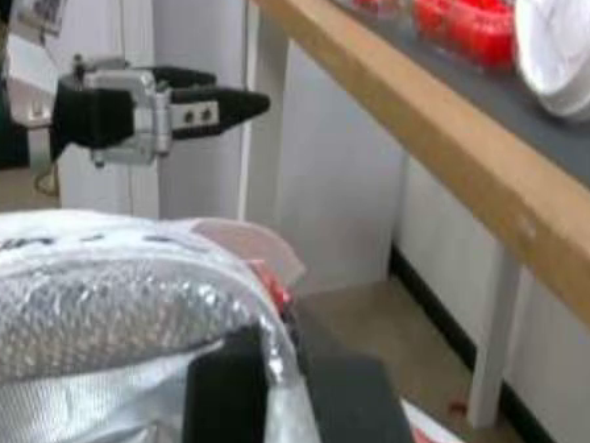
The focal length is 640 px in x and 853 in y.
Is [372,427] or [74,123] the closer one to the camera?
[372,427]

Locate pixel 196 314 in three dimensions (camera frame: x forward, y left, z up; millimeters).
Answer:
(127, 20, -14)

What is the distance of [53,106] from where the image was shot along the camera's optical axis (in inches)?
13.24

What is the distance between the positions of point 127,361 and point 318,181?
1409 mm

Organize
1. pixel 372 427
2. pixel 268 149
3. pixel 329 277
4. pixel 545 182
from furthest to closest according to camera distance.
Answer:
pixel 329 277, pixel 268 149, pixel 545 182, pixel 372 427

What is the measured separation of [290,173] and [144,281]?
1375 mm

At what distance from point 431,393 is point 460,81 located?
104.3 centimetres

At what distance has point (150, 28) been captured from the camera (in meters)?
1.173

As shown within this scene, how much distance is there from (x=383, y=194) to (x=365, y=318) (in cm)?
23.7

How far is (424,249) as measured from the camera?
1587 millimetres

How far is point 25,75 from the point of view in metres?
0.331

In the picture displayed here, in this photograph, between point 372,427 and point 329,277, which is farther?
point 329,277

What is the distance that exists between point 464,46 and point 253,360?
350 millimetres

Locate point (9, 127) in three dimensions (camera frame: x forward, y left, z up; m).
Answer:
(0.336, 0.155, 0.038)

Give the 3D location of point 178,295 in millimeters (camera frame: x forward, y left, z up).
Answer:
(126, 24, -11)

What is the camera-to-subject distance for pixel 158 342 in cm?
12.7

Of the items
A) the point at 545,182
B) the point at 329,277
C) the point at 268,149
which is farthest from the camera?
the point at 329,277

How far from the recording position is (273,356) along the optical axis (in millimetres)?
118

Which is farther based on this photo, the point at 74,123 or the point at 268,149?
the point at 268,149

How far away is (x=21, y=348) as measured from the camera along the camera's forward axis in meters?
0.121

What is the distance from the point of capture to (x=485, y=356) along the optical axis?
1261 mm

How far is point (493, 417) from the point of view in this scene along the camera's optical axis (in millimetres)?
1318

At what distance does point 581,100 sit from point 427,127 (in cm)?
7.5
